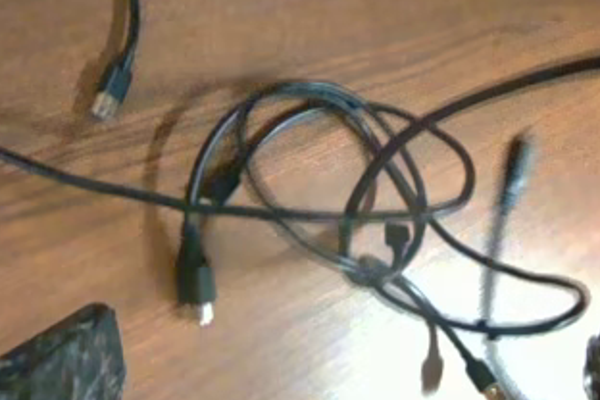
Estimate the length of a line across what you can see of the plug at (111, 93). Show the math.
True span: about 3.5 cm
Edges: (101, 121), (123, 61)
Apparent span = sqrt((123 - 101)^2 + (121 - 61)^2) = 64 px
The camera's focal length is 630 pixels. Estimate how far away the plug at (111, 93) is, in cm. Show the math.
Distance from the camera = focal length * true span / apparent span = 630 * 3.5 / 64 = 34.5 cm
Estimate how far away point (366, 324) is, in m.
0.393
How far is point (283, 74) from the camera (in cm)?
41.0
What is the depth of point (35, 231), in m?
0.309
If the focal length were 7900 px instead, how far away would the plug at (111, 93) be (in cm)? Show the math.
Distance from the camera = focal length * true span / apparent span = 7900 * 3.5 / 64 = 432.0 cm
